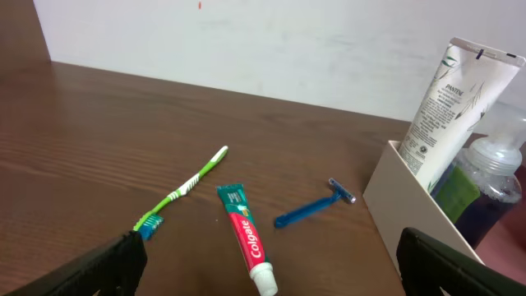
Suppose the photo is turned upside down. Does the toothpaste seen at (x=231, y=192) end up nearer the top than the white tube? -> yes
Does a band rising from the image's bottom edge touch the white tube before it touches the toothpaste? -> no
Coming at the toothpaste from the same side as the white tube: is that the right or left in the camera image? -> right
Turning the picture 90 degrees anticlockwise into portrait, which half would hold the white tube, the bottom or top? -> top
